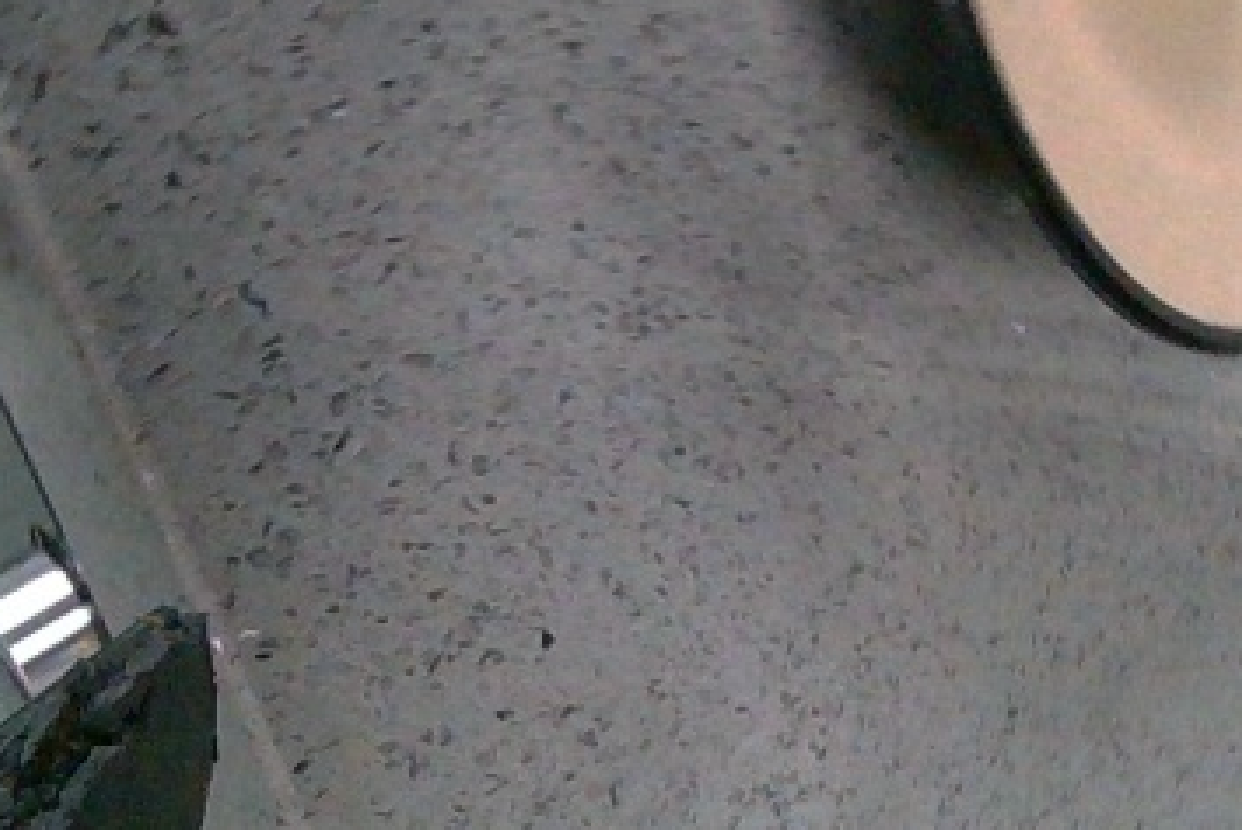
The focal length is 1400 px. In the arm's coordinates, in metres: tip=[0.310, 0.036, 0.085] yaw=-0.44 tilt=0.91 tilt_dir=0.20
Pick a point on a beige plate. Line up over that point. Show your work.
Beige plate: at (1226, 26)
Spot straight below the gripper: (196, 520)
Error right in the picture ~ 0.183 m
Error up in the picture ~ 0.078 m
Picture right, in the arm's axes = (cos(yaw), sin(yaw)) = (cos(-0.44), sin(-0.44)) = (0.905, -0.426)
Picture up, in the arm's axes = (-sin(yaw), cos(yaw)) = (0.426, 0.905)
Move = error right * picture right + error up * picture up = 0.183 * (0.905, -0.426) + 0.078 * (0.426, 0.905) = (0.199, -0.007) m
New position = tip + move = (0.310, 0.036) + (0.199, -0.007) = (0.509, 0.029) m
Length of the move = sqrt(0.199**2 + (-0.007)**2) = 0.199 m
Lined up already (within 0.02 m)? 0.199 >= 0.02, so no
